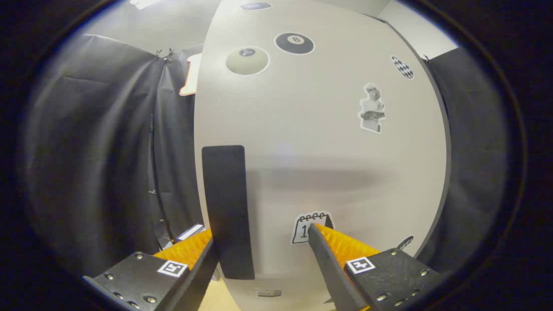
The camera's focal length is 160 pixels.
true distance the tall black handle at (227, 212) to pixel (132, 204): 857 mm
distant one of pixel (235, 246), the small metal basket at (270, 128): not in view
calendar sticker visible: yep
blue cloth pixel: not in view
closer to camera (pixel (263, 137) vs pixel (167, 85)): pixel (263, 137)
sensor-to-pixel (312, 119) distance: 152 mm
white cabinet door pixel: (324, 142)
